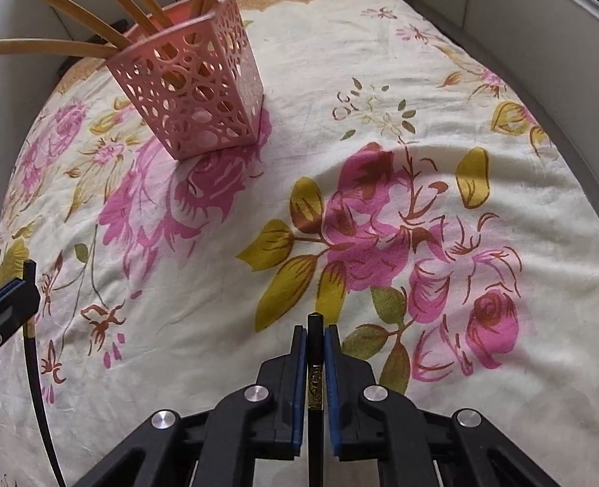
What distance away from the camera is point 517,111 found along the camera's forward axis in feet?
0.587

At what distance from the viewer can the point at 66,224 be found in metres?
0.213

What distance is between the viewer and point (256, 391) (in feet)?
0.247

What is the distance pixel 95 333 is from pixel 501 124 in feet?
1.068

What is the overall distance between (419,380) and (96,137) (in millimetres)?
362

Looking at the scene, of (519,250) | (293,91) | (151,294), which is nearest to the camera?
(519,250)

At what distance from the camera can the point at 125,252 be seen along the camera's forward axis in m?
0.183

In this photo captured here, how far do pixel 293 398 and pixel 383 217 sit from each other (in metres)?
0.114

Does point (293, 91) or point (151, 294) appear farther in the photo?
point (293, 91)

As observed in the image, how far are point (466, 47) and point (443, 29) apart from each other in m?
0.144

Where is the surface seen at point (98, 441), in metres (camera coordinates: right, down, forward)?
(-0.133, 0.123, 0.128)

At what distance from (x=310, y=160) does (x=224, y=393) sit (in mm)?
145

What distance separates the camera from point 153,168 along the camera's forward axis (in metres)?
0.213

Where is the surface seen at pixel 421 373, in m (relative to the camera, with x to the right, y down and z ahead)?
(0.057, 0.060, 0.122)

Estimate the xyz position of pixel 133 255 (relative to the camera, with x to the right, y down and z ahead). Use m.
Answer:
(-0.112, 0.007, 0.180)

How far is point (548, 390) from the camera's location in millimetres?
100

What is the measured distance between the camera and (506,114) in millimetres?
178

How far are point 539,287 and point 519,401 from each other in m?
0.063

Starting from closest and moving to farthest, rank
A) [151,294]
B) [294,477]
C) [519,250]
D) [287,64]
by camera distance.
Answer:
[294,477], [519,250], [151,294], [287,64]

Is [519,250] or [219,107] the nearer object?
[519,250]

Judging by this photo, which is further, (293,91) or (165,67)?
(293,91)

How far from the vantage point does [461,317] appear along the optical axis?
0.129 m

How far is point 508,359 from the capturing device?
114 millimetres
